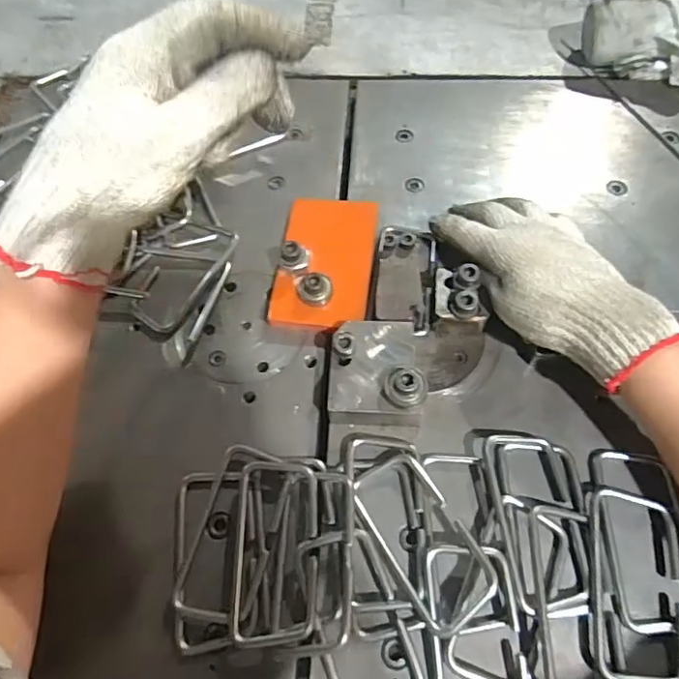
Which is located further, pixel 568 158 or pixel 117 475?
pixel 568 158

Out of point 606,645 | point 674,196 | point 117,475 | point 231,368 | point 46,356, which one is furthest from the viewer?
point 674,196

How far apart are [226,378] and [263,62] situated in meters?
0.24

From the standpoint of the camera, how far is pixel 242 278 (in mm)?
456

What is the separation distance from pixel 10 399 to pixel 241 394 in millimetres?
160

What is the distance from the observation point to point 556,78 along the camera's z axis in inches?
21.51

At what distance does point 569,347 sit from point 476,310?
6.9cm

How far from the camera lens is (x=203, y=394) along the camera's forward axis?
411 mm

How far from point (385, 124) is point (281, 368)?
27.8cm

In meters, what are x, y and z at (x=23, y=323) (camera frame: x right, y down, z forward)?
(-0.159, -0.008, 0.272)

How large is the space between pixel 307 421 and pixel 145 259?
0.20 metres

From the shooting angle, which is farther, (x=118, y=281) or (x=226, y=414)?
(x=118, y=281)

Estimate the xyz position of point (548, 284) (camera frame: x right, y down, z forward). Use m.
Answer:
(0.139, -0.037, 0.352)

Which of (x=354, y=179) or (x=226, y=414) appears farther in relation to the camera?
(x=354, y=179)

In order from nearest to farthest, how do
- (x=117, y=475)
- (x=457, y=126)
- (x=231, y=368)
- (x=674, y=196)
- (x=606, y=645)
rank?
(x=606, y=645) < (x=117, y=475) < (x=231, y=368) < (x=674, y=196) < (x=457, y=126)

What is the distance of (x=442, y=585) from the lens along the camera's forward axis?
34.3 cm

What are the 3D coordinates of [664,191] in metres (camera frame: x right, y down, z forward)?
(0.291, -0.132, 0.470)

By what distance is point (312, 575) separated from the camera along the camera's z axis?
33.7cm

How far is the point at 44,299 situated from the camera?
0.892 feet

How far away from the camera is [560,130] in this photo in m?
0.51

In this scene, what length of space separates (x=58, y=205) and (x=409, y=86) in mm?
424

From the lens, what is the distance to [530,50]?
56.5 cm

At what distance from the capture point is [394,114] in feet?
1.75
